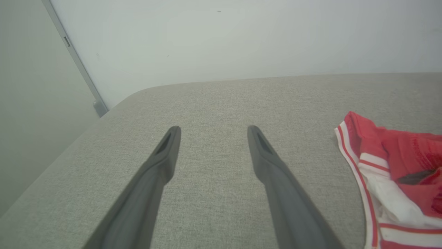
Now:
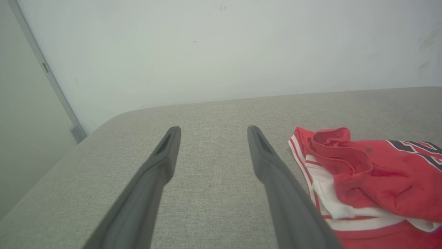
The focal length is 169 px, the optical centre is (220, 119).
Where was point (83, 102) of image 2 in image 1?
[104, 78]
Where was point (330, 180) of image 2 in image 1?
[393, 181]
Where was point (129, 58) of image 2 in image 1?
[149, 31]
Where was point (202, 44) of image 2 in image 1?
[227, 14]
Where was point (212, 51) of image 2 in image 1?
[239, 22]
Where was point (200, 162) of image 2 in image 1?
[225, 146]
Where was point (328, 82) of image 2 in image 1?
[371, 62]
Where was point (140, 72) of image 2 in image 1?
[160, 46]
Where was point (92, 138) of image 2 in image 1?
[112, 114]
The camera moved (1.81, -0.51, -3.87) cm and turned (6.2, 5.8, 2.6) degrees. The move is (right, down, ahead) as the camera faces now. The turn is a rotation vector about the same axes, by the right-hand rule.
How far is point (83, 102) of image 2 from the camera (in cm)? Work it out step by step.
Same point in image 1: (104, 78)
Lens distortion: small
Without the rotation = (104, 78) rotated by (-6.2, -5.8, -2.6) degrees = (78, 100)
Shift in x = 78 - 83 = -5 px, too small to triangulate
Estimated depth ≈ 73.1 cm
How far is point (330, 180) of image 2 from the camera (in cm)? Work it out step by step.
Same point in image 1: (393, 181)
Lens distortion: too large to triangulate
Estimated depth ≈ 19.6 cm
